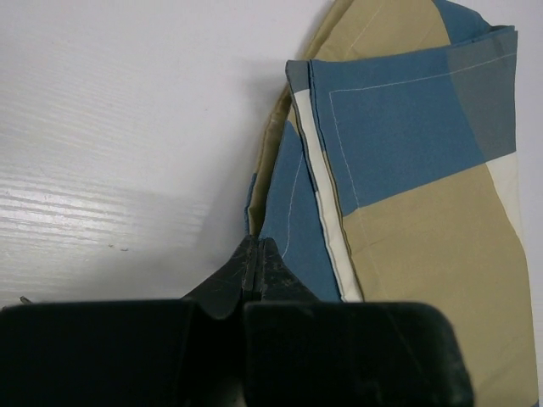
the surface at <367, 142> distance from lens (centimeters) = 23
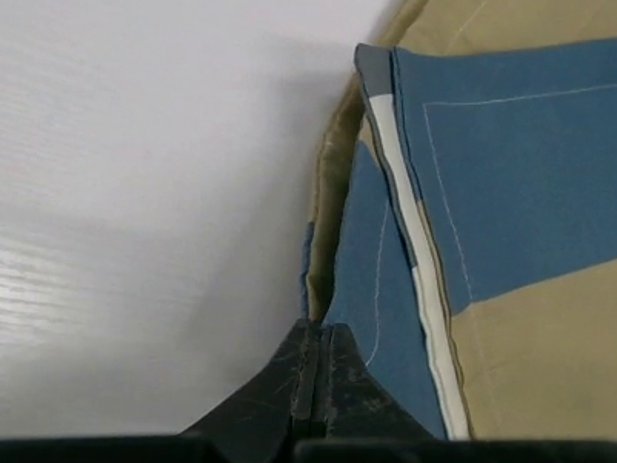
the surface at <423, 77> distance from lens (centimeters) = 23
